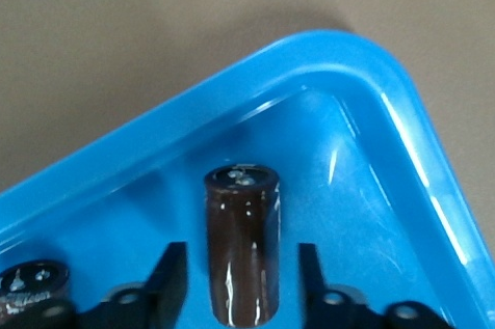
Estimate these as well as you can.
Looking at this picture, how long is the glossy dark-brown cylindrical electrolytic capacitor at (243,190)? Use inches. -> 2.4
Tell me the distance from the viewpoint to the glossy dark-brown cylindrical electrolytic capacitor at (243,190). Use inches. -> 5.4
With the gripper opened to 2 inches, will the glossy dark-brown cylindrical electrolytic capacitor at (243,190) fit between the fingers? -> Yep.
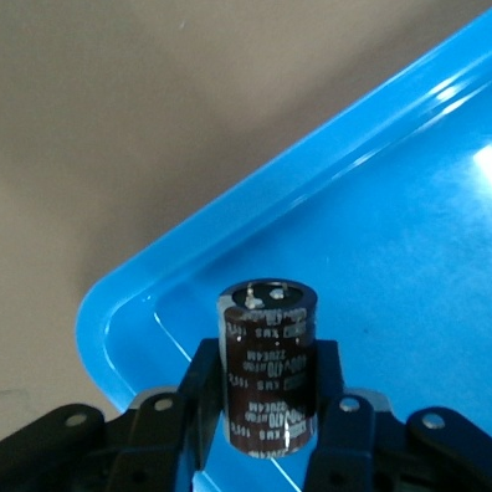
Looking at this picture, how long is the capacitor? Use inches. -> 2.1
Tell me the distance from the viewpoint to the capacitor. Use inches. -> 5.4
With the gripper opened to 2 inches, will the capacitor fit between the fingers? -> Yep.
